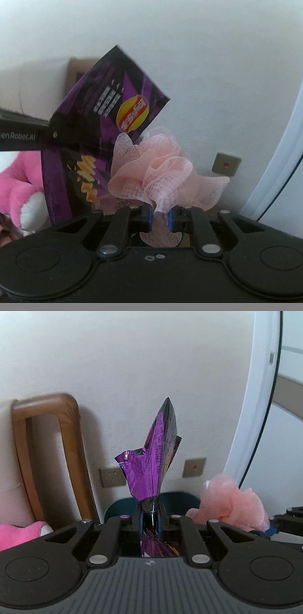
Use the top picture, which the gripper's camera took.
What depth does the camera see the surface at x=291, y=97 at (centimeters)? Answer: 34.2 cm
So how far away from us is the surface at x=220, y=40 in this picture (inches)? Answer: 13.8 in
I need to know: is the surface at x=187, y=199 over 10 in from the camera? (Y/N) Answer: N
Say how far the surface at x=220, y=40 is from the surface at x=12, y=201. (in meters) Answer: 0.725 m
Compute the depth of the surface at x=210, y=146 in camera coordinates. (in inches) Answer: 20.8 in
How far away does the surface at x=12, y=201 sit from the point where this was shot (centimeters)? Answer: 37.3 cm
